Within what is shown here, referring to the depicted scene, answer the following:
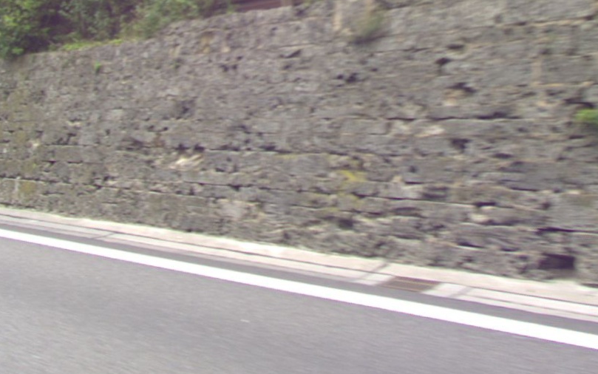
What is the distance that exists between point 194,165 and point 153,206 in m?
0.84

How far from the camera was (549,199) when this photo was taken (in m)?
6.44

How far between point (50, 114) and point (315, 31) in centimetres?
532

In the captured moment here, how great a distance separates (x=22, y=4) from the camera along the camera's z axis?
12456 millimetres

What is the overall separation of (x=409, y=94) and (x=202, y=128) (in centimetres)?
297

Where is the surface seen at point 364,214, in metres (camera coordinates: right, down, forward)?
(0.65, 0.26, 7.56)

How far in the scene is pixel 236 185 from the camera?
880 centimetres

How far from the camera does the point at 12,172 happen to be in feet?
39.8

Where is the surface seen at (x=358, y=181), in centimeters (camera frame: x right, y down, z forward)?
(61, -6, 769)

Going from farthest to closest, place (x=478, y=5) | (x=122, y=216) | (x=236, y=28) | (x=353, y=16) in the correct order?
(x=122, y=216) → (x=236, y=28) → (x=353, y=16) → (x=478, y=5)

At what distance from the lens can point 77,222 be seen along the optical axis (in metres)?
10.5

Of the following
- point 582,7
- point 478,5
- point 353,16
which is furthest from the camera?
point 353,16

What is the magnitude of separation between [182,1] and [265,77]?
193 centimetres

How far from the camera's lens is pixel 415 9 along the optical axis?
24.9ft

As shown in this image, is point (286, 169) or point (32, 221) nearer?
point (286, 169)

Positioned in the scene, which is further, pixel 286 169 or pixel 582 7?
pixel 286 169

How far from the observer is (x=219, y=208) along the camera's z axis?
29.1ft

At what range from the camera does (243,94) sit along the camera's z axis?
29.4 ft

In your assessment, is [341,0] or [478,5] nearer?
[478,5]

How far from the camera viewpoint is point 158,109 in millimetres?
9978

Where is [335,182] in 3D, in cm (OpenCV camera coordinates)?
(39, -4, 786)

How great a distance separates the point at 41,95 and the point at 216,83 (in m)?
4.22

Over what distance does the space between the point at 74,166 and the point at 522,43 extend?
6871 millimetres
